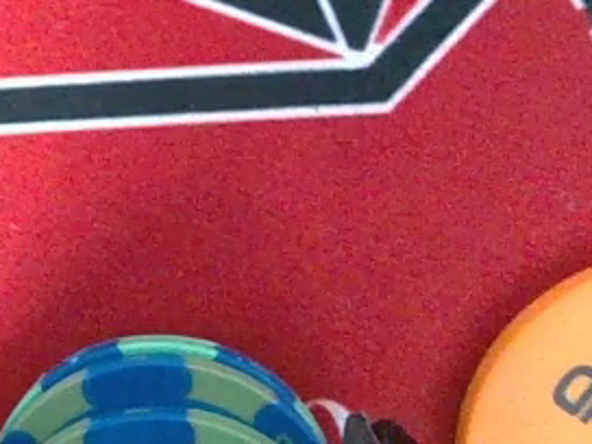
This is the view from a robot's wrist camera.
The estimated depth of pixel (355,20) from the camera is 0.094 meters.
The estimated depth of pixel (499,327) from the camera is 0.106 meters.
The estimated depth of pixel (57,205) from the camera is 0.093 meters.
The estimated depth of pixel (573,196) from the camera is 0.103 meters.
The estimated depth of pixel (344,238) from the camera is 0.100 meters.
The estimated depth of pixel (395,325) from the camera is 0.104 meters.
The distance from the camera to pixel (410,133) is 0.098 meters.
